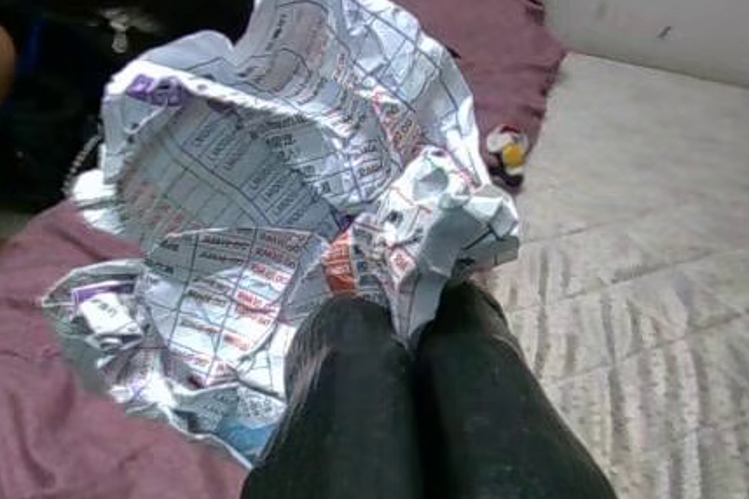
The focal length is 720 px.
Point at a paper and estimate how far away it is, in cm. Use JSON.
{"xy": [292, 164], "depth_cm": 11.8}
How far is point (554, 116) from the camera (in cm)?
105.5
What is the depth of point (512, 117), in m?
0.962
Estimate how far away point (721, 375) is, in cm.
64.5
